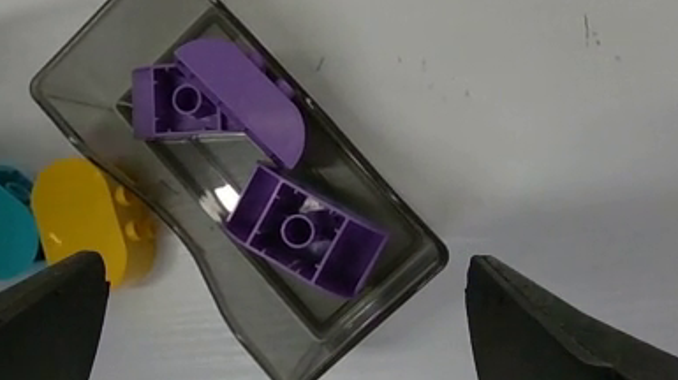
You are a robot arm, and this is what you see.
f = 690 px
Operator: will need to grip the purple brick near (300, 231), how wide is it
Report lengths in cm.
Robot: My estimate is 3.1 cm.
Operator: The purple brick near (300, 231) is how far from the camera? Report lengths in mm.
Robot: It's 279 mm away.
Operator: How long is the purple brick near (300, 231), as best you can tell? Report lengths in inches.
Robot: Somewhere around 2.5 in.
